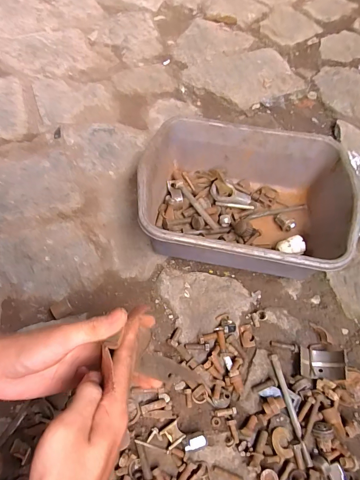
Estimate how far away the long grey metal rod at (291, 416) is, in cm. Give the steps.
Edge pixels: (271, 354), (306, 468)
Real span ≈ 17.7 cm
Span in pixels = sqrt((306 - 271)^2 + (468 - 354)^2) = 119 px
Focal length ≈ 310 px
Distance = focal length * real span / span in pixels = 310 * 17.7 / 119 = 46.1 cm
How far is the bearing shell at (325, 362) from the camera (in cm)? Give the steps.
Edge pixels: (299, 362), (346, 362)
Real span ≈ 7.6 cm
Span in pixels = 346 - 299 = 47 px
Distance = focal length * real span / span in pixels = 310 * 7.6 / 47 = 50.1 cm
